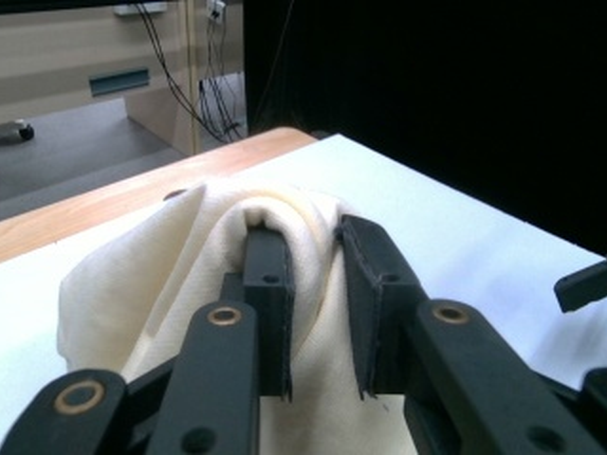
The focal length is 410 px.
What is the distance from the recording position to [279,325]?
0.255 ft

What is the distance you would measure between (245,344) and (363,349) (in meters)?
0.031

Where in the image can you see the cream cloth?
[183, 285]

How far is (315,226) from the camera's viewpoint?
0.103m

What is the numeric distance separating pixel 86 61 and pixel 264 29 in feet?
1.923

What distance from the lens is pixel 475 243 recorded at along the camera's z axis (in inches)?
16.85

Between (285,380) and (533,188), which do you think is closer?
(285,380)

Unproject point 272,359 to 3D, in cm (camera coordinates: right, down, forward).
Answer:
(-0.6, 2.5, 7.9)

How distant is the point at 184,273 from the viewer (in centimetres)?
10.7

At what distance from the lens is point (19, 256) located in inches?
13.56

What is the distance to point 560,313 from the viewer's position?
0.361 metres

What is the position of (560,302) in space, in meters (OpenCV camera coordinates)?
(0.179, 0.053, 0.301)

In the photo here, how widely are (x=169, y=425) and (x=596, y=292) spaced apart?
32.8 cm

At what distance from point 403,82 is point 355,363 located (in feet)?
4.656

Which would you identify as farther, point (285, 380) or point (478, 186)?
point (478, 186)

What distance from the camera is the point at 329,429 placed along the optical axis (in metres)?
0.090

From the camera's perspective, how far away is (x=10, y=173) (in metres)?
1.525

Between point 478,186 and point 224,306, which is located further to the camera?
point 478,186
